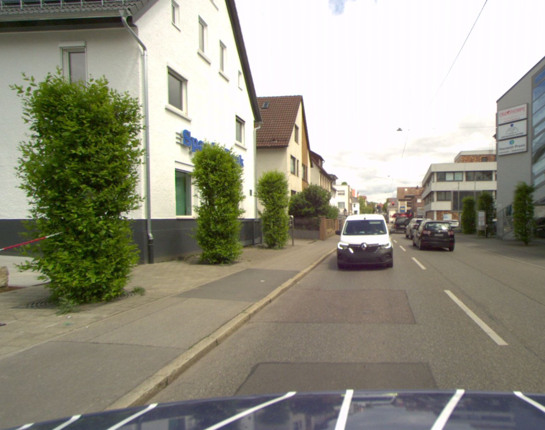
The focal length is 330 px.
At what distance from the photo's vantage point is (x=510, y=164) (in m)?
19.5

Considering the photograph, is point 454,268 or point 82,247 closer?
point 82,247

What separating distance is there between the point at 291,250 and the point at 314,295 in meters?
9.12

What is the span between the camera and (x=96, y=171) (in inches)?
238

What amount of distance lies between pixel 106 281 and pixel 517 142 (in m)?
23.5

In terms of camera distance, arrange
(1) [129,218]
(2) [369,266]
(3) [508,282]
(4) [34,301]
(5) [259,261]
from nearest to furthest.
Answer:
(1) [129,218]
(4) [34,301]
(3) [508,282]
(2) [369,266]
(5) [259,261]

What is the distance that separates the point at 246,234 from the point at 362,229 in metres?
6.67

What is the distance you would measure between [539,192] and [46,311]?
2360cm

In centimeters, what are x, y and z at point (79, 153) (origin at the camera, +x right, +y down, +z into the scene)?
(-290, -95, 605)

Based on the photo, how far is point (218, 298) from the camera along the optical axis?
6.98m

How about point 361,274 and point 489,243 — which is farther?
point 489,243

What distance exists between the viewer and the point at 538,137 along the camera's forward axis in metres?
17.8

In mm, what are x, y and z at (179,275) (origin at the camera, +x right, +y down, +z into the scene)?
(-2369, 1637, 9573)

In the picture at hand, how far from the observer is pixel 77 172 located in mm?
6139

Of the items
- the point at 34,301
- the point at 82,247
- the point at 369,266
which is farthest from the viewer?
the point at 369,266

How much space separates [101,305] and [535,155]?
931 inches

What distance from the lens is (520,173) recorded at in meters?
18.8

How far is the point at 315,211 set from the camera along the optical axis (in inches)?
969

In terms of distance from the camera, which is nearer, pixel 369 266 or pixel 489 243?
pixel 369 266

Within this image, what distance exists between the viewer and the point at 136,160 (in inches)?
253

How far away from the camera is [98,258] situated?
598 centimetres

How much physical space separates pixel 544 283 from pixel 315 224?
17.6 meters

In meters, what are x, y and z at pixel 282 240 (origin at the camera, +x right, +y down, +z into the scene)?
(0.62, 1.28, 16.29)
